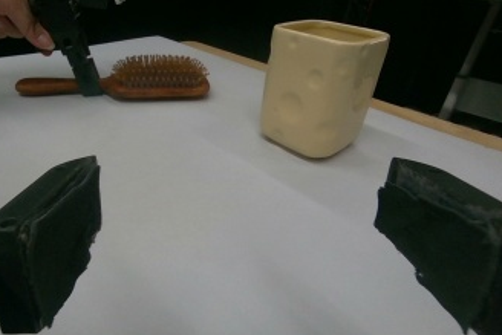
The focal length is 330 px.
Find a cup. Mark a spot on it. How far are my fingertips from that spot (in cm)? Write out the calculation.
Where the fingertips would meet: pixel (232, 175), depth: about 11.2 cm
Cup: pixel (322, 87), depth: about 27.4 cm
Forward = object depth - fingertip depth = 27.4 - 11.2 = 16.2 cm
Right of the fingertips: about 8.7 cm
Down from the fingertips: about -6.2 cm
Total distance = sqrt(forward^2 + right^2 + down^2) = sqrt(16.2^2 + 8.7^2 + (-6.2)^2) = 19.4 cm
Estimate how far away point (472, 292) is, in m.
0.066
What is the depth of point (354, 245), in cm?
22.5
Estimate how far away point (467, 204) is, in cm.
6.7
